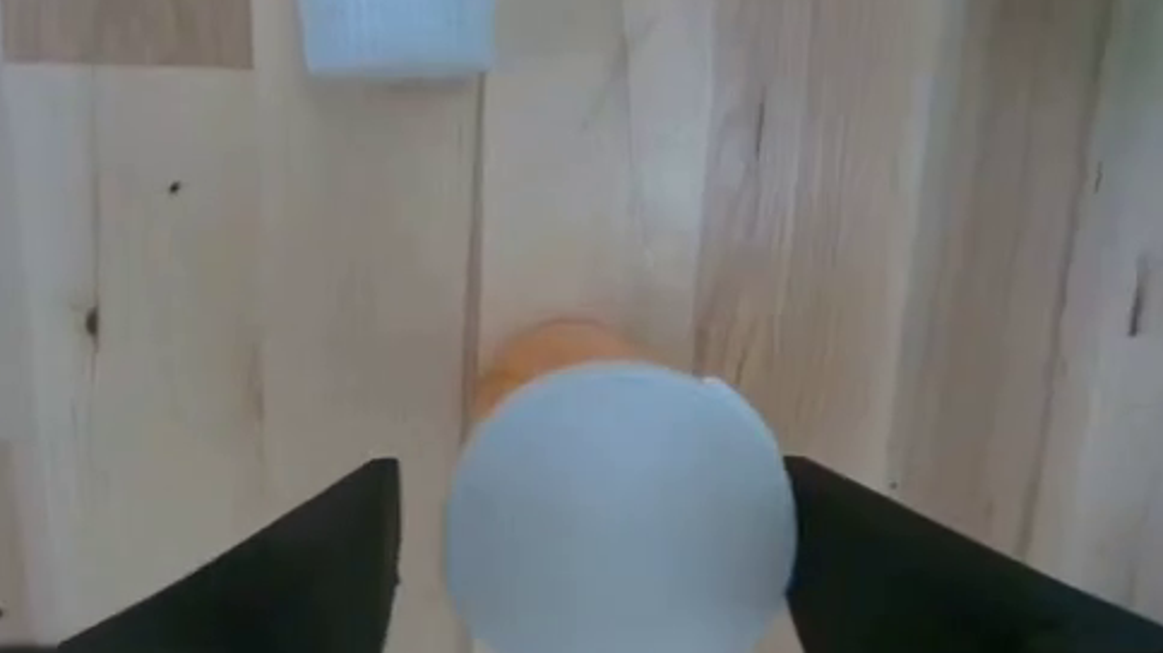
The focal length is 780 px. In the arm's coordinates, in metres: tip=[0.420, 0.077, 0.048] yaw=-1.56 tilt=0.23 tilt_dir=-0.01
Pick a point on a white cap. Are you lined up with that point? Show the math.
White cap: at (621, 529)
Where the gripper would land: (585, 494)
Gap right in the image ≈ 0.002 m
Gap up in the image ≈ 0.003 m
Image right, in the arm's axes = (cos(yaw), sin(yaw)) = (cos(-1.56), sin(-1.56)) = (0.011, -1.000)
Image up, in the arm's axes = (-sin(yaw), cos(yaw)) = (1.000, 0.011)
Move = gap right × image right + gap up × image up = 0.002 × (0.011, -1.000) + 0.003 × (1.000, 0.011) = (0.003, -0.002) m
Goal = tip + move = (0.420, 0.077) + (0.003, -0.002) = (0.423, 0.075) m
Length of the move = √(0.003² + (-0.002)²) = 0.004 m
Lined up (within 0.02 m)? 0.004 < 0.02, so yes
